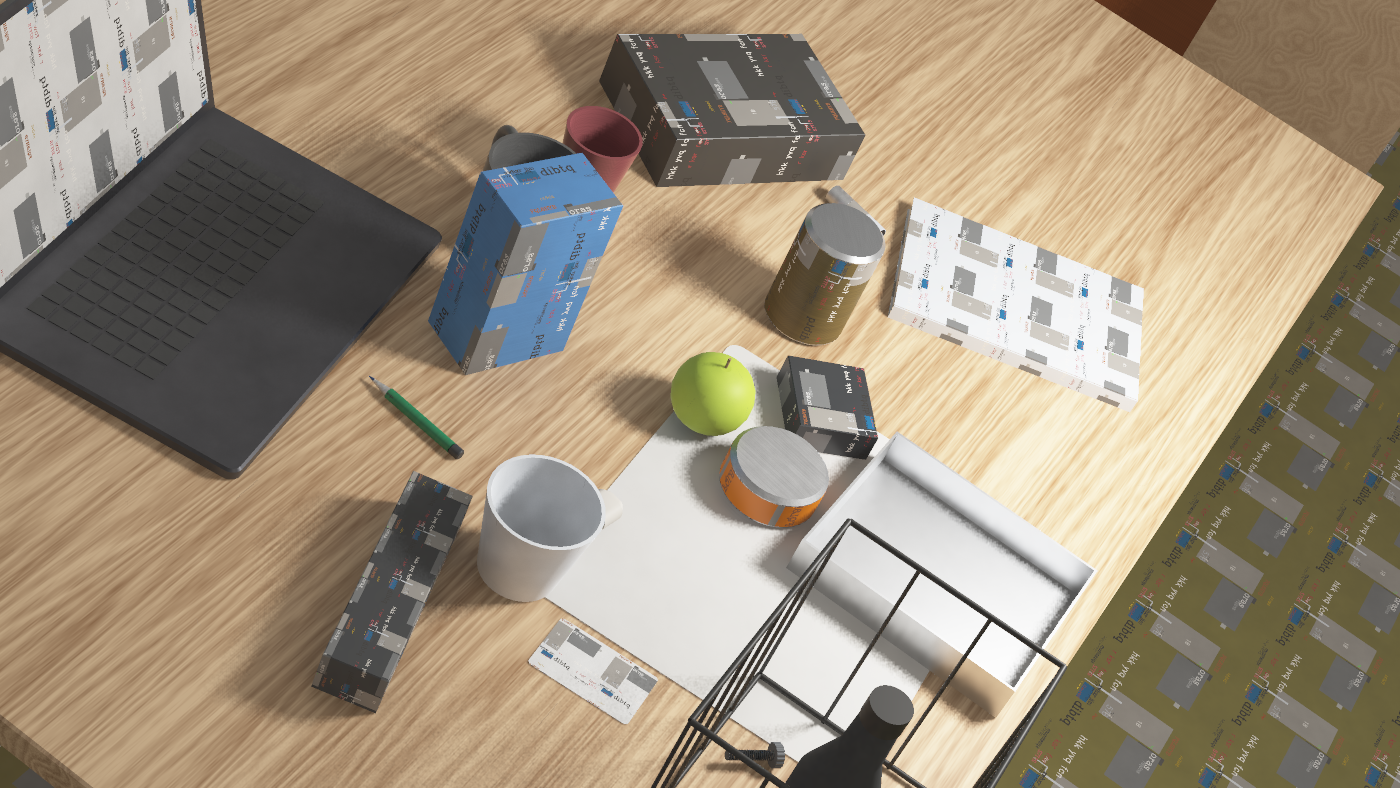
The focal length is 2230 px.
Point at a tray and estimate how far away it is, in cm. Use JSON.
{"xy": [959, 555], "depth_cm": 184.5}
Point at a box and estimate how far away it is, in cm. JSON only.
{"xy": [523, 261], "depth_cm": 172.7}
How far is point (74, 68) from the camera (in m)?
1.70
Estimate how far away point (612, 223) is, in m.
1.76
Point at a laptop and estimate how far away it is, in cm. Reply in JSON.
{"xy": [174, 234], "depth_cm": 178.5}
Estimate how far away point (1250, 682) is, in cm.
301.2
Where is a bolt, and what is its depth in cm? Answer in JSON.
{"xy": [768, 755], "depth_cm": 162.4}
